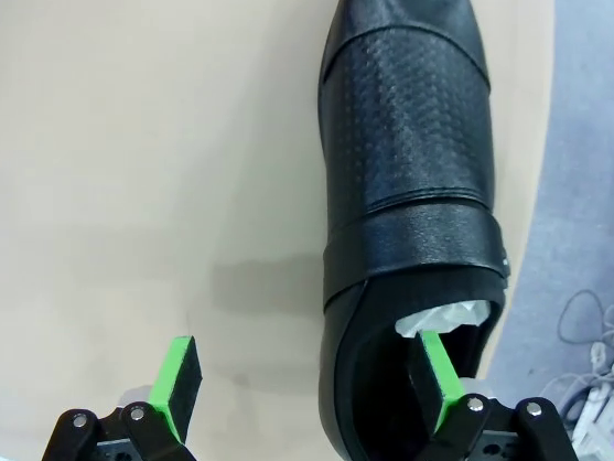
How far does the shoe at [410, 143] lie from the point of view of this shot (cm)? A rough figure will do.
14 cm
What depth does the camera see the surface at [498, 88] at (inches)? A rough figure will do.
8 in
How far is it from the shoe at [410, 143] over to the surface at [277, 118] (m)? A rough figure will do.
0.08 m
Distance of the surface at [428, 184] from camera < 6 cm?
No
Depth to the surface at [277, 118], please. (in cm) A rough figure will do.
20 cm
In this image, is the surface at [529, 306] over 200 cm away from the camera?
No
